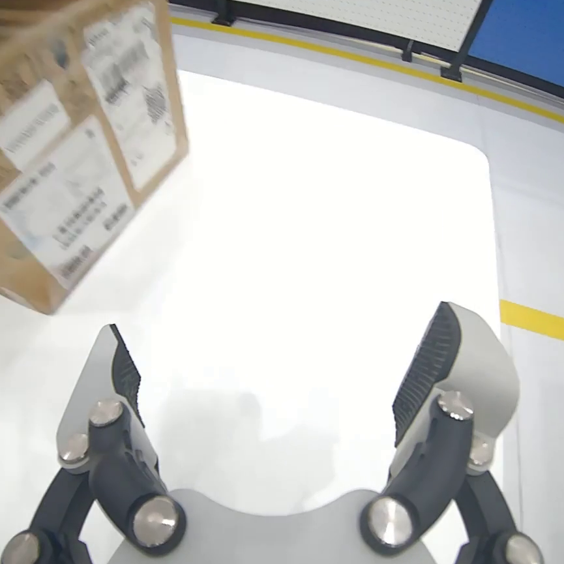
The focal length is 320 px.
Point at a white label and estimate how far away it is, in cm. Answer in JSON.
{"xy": [66, 208], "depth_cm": 22.7}
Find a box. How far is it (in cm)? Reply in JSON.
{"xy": [32, 120], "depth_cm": 17.7}
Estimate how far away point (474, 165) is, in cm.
38.8
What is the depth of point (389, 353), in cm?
26.0
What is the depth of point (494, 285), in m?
0.301
